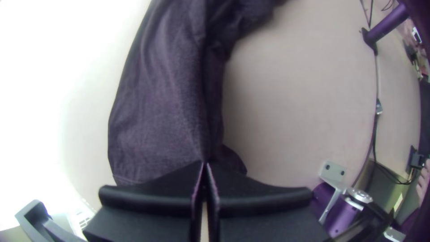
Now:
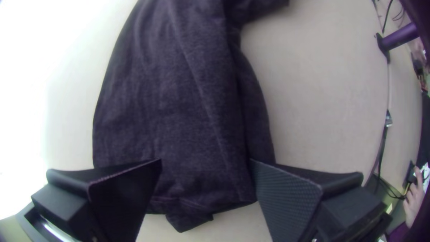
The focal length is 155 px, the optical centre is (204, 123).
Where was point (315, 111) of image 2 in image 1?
[299, 107]
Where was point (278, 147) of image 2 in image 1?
[269, 139]
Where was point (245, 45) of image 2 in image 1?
[237, 57]
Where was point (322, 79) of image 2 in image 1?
[305, 79]
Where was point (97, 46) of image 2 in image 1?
[112, 59]
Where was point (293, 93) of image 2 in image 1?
[279, 93]
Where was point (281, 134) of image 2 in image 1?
[270, 128]
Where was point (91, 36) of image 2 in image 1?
[105, 50]
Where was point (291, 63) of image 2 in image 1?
[276, 69]
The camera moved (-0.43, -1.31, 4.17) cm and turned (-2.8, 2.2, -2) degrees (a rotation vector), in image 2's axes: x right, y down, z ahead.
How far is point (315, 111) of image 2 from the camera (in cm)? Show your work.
Same point in image 1: (299, 107)
Lens distortion: too large to triangulate
Depth by eye ≈ 15.1 cm
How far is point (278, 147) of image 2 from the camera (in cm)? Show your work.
Same point in image 1: (269, 139)
Lens distortion: too large to triangulate
Depth by eye ≈ 16.0 cm
